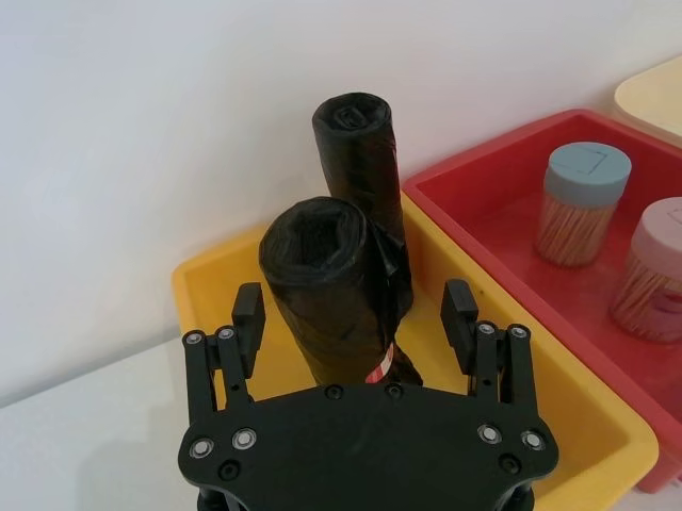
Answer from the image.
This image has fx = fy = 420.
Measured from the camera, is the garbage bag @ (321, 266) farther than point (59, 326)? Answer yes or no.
No.
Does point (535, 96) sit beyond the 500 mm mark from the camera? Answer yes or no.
No.
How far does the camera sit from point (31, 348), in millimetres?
316 mm.
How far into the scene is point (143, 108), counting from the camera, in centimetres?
23.6 cm.
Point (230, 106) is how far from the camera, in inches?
10.0 in.
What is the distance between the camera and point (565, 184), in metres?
0.280 m.
